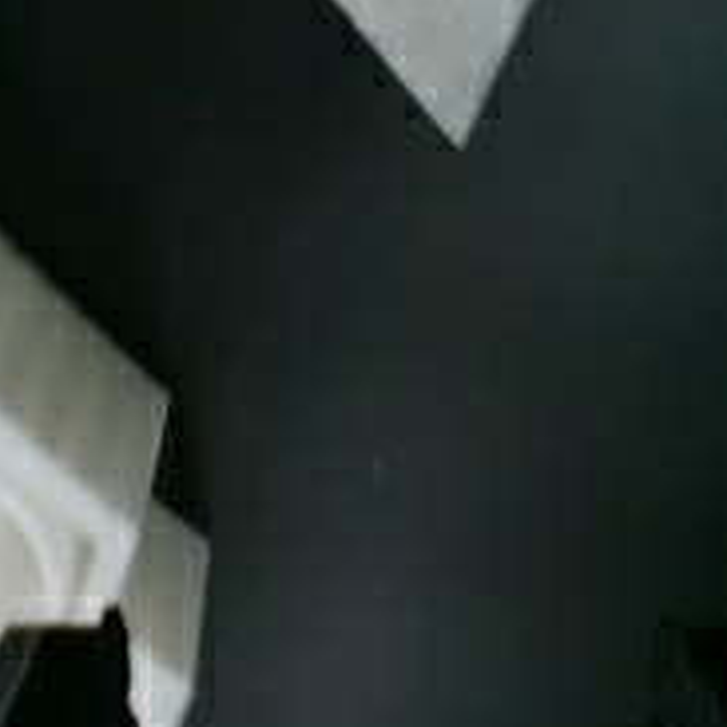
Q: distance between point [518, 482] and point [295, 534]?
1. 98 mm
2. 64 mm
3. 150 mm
2
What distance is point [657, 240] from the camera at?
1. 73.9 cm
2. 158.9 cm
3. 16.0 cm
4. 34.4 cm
3
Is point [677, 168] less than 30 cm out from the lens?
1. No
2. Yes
2
